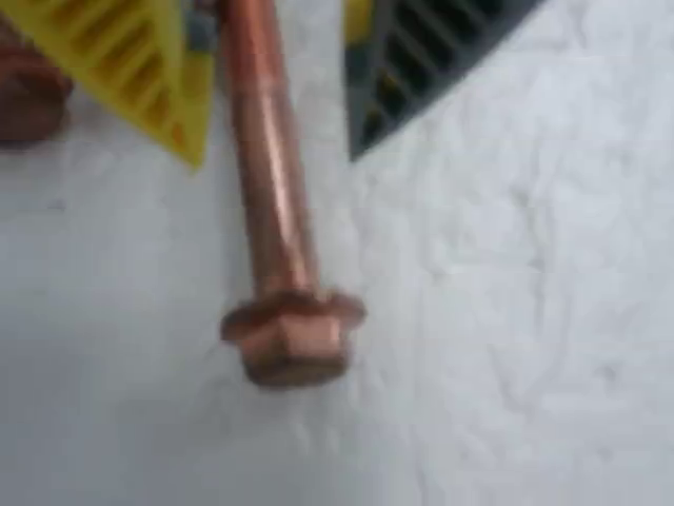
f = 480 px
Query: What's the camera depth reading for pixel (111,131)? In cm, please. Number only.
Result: 14.3
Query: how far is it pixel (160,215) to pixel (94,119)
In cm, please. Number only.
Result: 3.3
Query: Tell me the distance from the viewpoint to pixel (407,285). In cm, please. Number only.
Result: 15.0
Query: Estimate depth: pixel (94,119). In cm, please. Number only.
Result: 14.2
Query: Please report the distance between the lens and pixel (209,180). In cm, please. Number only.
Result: 14.6
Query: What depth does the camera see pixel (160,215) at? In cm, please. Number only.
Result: 14.9
